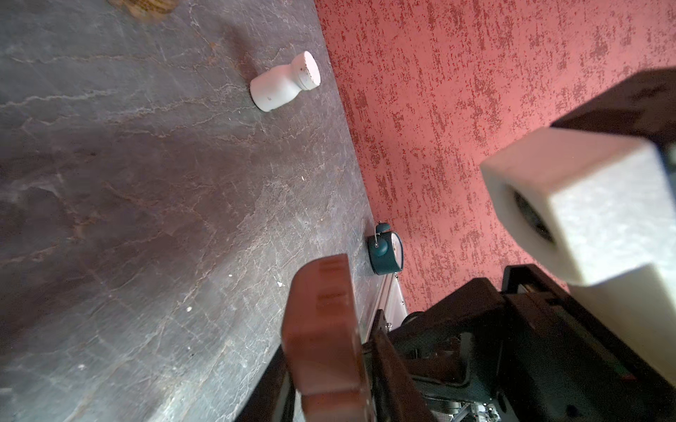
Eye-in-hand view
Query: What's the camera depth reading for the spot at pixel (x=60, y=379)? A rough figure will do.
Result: approx. 11 centimetres
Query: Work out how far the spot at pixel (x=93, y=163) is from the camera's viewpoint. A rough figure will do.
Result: approx. 13 centimetres
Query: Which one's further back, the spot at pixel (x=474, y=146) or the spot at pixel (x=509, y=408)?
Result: the spot at pixel (x=474, y=146)
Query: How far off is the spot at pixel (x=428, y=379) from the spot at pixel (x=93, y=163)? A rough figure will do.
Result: approx. 21 centimetres
